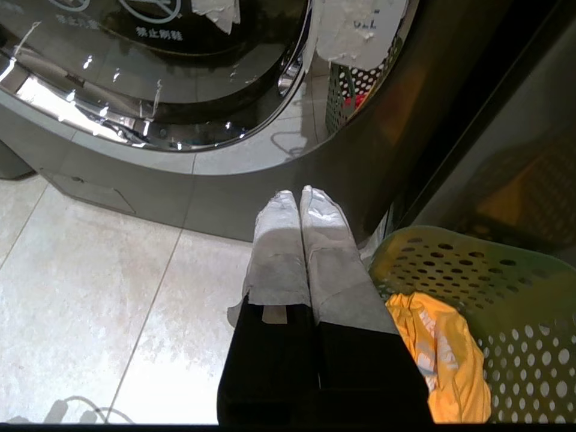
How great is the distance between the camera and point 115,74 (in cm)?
41.0

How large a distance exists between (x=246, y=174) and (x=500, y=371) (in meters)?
0.503

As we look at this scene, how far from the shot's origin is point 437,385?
0.561 metres

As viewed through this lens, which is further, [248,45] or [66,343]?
[66,343]

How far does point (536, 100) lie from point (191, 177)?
0.447m

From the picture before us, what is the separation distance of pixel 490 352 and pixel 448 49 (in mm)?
533

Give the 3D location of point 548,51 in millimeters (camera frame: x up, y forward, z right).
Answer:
(124, 301, 197)

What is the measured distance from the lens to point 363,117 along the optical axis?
408mm

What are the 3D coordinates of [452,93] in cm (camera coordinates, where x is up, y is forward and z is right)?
(12.1, 38.9, 16.1)

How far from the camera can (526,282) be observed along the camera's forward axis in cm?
54.5

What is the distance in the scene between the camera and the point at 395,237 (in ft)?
1.705

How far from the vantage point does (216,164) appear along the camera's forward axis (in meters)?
0.504

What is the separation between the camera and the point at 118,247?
0.807m

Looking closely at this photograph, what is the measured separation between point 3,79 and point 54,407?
1.883ft

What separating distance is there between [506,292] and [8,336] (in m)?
0.894

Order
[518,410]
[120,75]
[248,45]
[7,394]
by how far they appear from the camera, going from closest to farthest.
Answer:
[248,45]
[120,75]
[518,410]
[7,394]

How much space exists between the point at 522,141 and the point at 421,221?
0.728 ft

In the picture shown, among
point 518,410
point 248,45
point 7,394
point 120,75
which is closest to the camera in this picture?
point 248,45

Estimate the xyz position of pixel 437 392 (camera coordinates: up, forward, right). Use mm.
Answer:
(-248, 554, 210)

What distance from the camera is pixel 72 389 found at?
69.0 cm

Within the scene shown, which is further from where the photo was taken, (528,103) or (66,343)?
(66,343)

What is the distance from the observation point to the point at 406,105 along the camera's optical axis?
38.9cm
